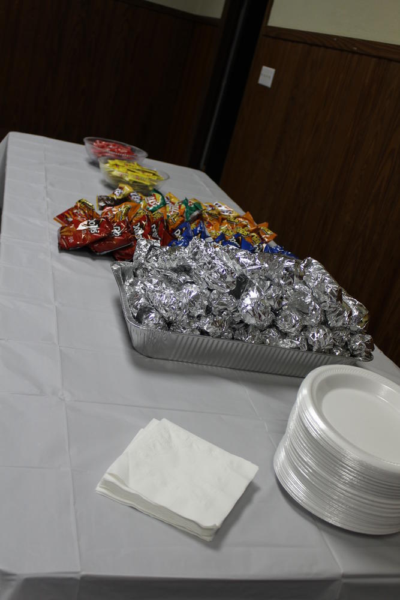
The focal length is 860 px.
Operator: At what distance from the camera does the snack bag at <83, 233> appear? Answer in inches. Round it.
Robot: The depth is 76 inches.
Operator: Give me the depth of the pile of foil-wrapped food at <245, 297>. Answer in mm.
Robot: About 1608 millimetres from the camera.
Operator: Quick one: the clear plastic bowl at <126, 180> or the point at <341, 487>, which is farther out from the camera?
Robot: The clear plastic bowl at <126, 180> sits farther back.
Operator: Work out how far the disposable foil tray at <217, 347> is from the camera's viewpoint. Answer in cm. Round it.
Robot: Depth: 159 centimetres.
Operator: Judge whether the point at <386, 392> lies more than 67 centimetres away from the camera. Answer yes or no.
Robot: Yes
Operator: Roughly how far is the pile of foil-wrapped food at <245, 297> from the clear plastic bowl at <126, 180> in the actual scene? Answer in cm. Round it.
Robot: About 95 centimetres, straight-line.
